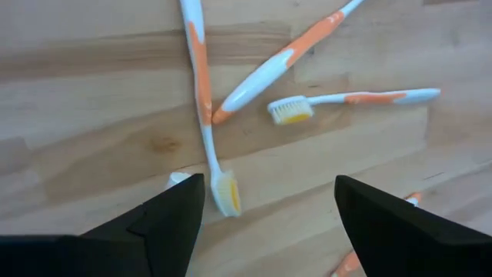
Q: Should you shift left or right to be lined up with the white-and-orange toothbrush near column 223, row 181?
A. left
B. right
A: A
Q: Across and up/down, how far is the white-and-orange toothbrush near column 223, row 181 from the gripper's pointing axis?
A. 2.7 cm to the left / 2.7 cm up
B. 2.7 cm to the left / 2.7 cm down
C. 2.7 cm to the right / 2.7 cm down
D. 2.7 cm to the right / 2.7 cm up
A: B
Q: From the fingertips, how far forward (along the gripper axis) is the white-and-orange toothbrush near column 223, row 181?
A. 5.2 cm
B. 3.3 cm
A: A
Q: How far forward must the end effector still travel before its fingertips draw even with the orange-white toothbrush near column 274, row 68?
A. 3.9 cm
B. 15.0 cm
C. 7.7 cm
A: C
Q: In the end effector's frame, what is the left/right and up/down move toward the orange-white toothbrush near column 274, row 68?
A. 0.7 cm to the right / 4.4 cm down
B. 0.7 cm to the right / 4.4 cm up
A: B
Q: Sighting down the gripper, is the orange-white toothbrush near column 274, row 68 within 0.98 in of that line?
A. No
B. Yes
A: A
